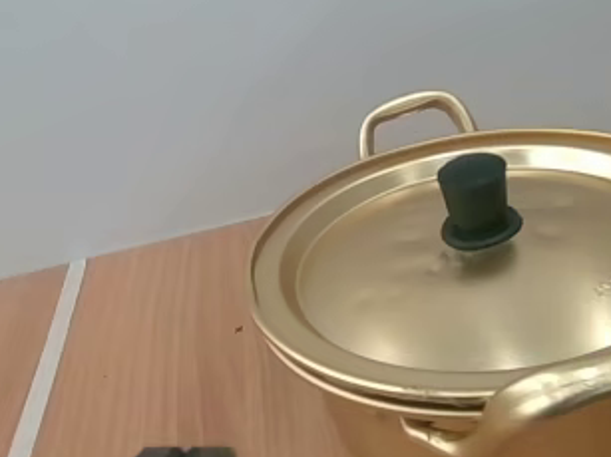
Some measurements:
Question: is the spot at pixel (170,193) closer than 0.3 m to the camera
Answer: nope

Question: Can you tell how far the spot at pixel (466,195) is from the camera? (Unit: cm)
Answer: I'd estimate 25.9 cm.

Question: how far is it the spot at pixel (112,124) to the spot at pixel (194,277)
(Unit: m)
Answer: Around 0.102 m.

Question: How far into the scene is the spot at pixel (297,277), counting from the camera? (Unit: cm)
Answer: Estimated at 29.2 cm.

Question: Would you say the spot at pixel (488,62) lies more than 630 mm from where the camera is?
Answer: nope

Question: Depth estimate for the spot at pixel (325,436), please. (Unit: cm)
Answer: It's roughly 31.0 cm from the lens.

